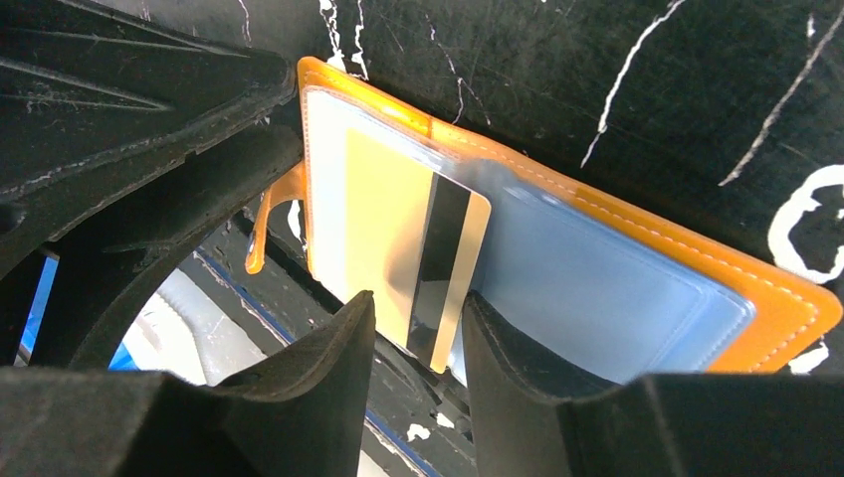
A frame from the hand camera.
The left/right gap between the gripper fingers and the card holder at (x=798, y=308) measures 0.08 m to the right.
